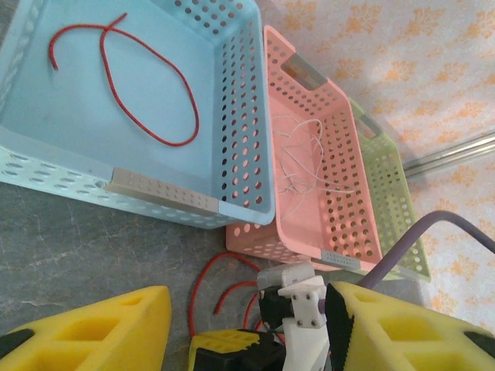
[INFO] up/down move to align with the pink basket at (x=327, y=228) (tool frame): Down 19 cm.
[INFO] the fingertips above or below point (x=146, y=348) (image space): Above.
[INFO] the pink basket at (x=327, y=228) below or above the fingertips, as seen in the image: Above.
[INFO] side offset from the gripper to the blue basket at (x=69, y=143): Left 14 cm.
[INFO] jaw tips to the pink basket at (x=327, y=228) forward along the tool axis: 32 cm.
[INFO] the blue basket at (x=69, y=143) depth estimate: 24 cm.
